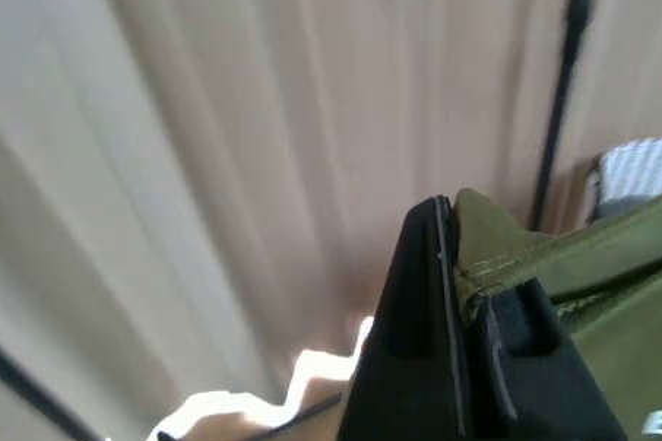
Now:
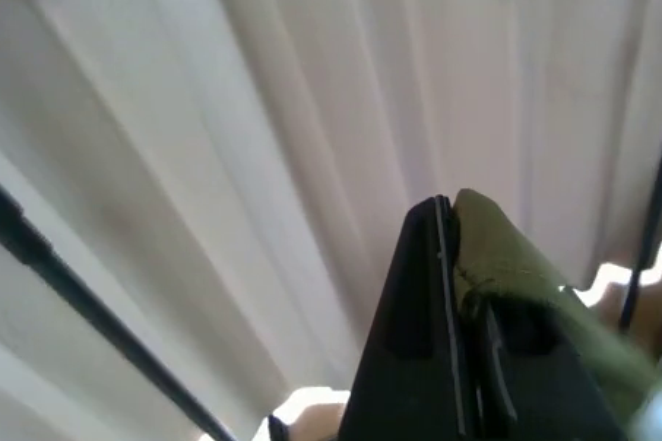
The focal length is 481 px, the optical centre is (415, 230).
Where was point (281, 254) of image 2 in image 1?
[171, 253]
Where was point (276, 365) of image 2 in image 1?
[169, 374]
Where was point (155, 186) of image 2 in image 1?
[24, 178]
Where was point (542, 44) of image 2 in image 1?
[436, 54]
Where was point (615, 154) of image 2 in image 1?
[506, 160]
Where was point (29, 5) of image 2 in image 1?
out of view
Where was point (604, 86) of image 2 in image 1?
[493, 97]
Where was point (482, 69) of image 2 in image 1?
[379, 73]
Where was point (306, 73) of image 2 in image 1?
[198, 67]
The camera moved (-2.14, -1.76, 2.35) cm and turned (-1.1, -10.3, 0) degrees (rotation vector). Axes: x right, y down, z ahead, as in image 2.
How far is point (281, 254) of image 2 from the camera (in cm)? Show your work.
In image 1: (171, 253)
Lens distortion: small
Corrected for the turn = (171, 253) rotated by (1.1, 10.3, 0) degrees = (272, 242)
Disparity in y = 242 - 254 = -12 px
Pixels from centre = 242 - 230 = 12 px
Depth = (focal length * move down - pixels from centre * move ahead) / disparity = (481 * (-1.76) - 12 * 2.35) / (-12) = (-846.56 - 28.2) / (-12) = -874.76 / (-12) = 72.9 cm
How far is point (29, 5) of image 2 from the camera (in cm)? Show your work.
In image 1: out of view, so can't triangulate
Estimated depth ~ 50.4 cm
